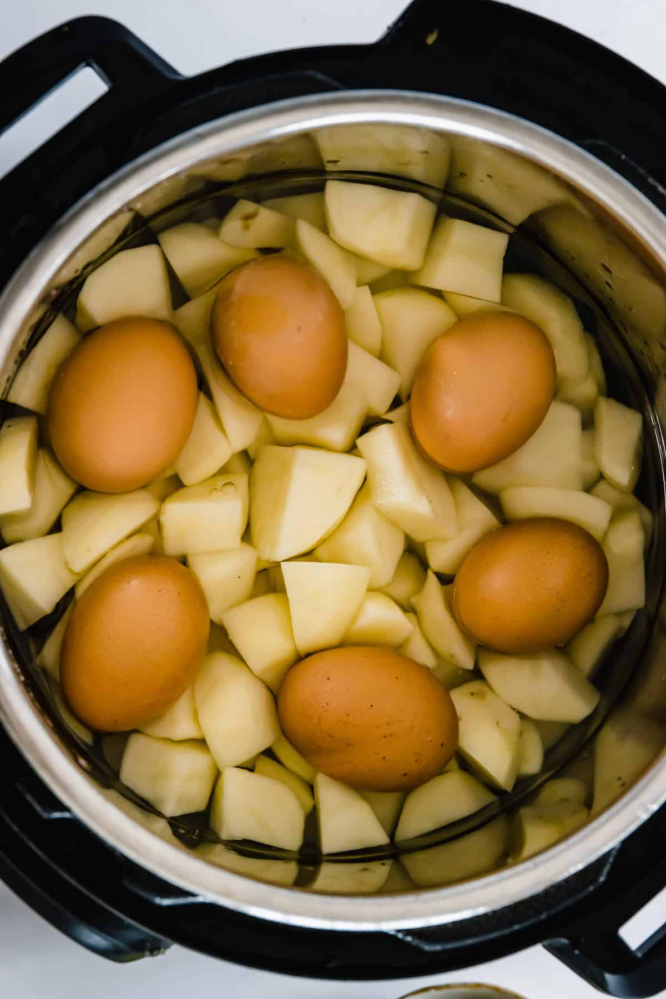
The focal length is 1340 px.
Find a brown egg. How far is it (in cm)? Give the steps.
Location: (369, 719)
Opposite edges: (279, 689), (455, 746)
Apparent span = √((455 - 279)² + (746 - 689)²) = 185 px
Actual span ≈ 5.6 cm
Depth = focal length × actual span / apparent span = 1340 × 5.6 / 185 = 40.6 cm
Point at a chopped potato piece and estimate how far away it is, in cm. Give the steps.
Location: (233, 709)
Opposite edges: (216, 652), (248, 758)
Apparent span = √((248 - 216)² + (758 - 652)²) = 111 px
Actual span ≈ 3.5 cm
Depth = focal length × actual span / apparent span = 1340 × 3.5 / 111 = 42.3 cm
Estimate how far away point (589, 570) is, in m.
0.417
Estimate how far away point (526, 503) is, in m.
0.437
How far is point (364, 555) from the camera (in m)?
0.432
